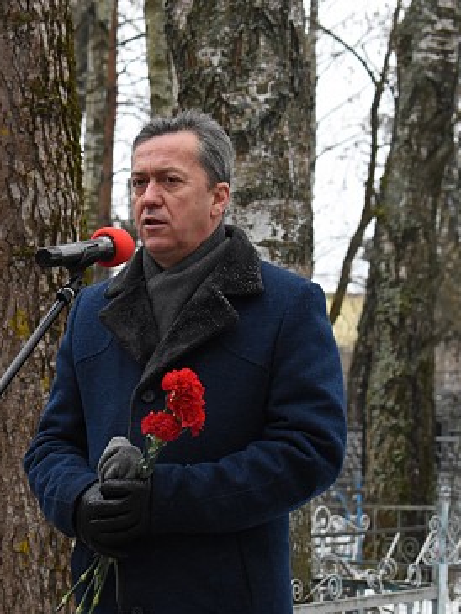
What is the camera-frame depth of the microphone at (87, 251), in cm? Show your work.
Edge pixels: (40, 267), (132, 237)
Real span across the view ≈ 23.1 cm
Span in the image = √((132 − 40)² + (267 − 237)²) = 97 px
Focal length ≈ 1410 px
Depth = focal length × real span ÷ span in the image = 1410 × 23.1 ÷ 97 = 335.8 cm
